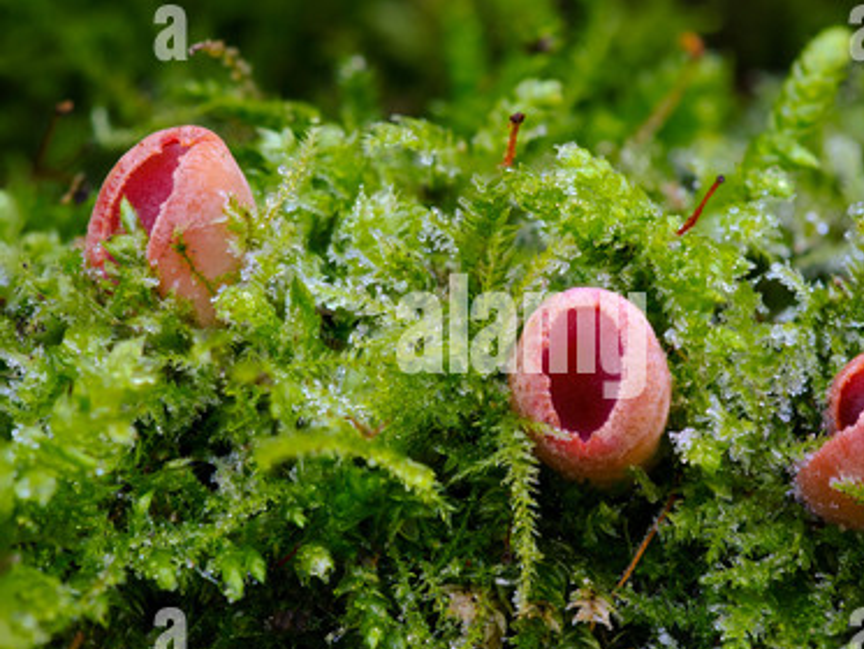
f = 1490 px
The distance from the camera to the pink fungal cup seen at (177, 212) is 115 mm.
A gripper closing on the pink fungal cup seen at (177, 212) needs an opening of about 13 mm.
The estimated width of the pale pink fungus base seen at (624, 416) is 12 mm.
